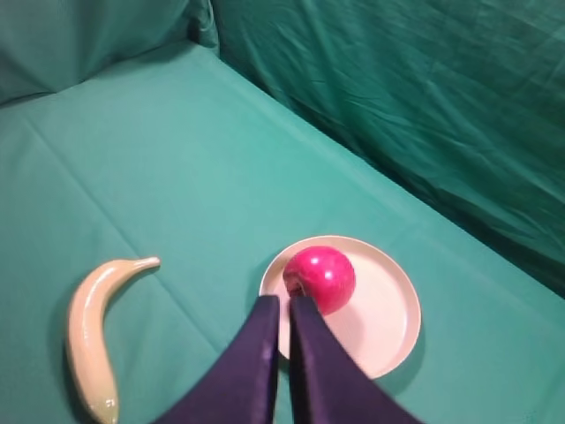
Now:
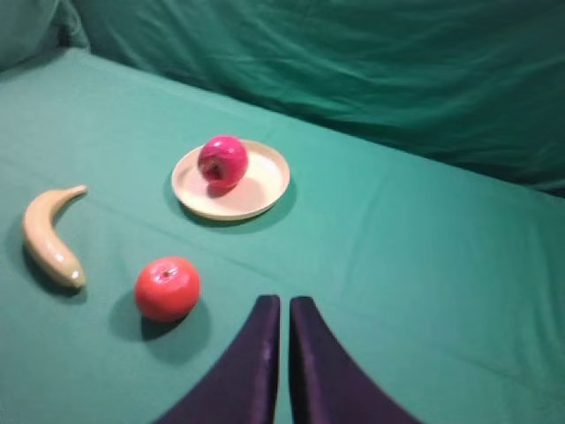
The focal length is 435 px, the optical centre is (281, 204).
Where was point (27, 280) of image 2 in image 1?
[55, 389]
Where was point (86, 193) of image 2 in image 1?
[157, 268]
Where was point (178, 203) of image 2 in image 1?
hidden
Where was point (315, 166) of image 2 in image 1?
[455, 309]
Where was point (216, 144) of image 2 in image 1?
[329, 273]
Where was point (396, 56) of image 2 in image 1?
out of view
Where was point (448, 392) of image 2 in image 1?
out of view
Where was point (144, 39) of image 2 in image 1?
[280, 57]
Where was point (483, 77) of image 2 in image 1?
out of view
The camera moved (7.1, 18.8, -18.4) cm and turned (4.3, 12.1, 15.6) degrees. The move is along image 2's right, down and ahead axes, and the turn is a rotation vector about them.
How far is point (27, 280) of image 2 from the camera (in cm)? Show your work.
In image 1: (55, 389)
Lens distortion: small
Without the rotation = (55, 389) rotated by (-4.3, -12.1, -15.6) degrees = (-13, 537)
Disparity in y = 537 - 280 = 257 px
Pixels from centre = 537 - 204 = 333 px
Depth = (focal length * move down - pixels from centre * move ahead) / disparity = (435 * 18.8 - 333 * (-18.4)) / 257 = (8178 - (-6127.2)) / 257 = 14305.2 / 257 = 55.7 cm
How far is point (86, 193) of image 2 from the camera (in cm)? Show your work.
In image 1: (157, 268)
Lens distortion: small
Without the rotation = (157, 268) rotated by (-4.3, -12.1, -15.6) degrees = (77, 356)
Disparity in y = 356 - 193 = 163 px
Pixels from centre = 356 - 204 = 152 px
Depth = (focal length * move down - pixels from centre * move ahead) / disparity = (435 * 18.8 - 152 * (-18.4)) / 163 = (8178 - (-2796.8)) / 163 = 10974.8 / 163 = 67.3 cm
